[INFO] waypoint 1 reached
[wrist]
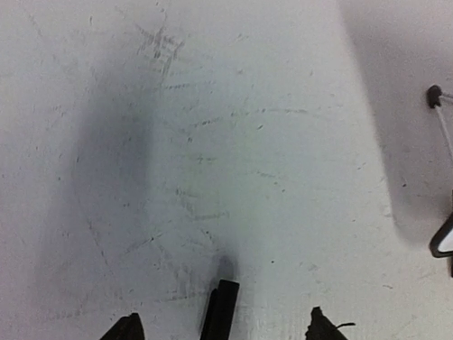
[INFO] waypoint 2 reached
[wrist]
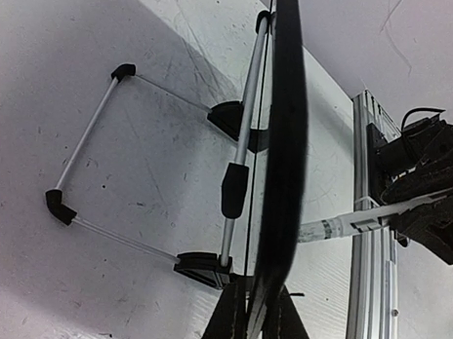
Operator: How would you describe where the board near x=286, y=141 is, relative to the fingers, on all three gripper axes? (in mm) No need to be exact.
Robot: 5 mm right / 59 mm up / 11 mm back
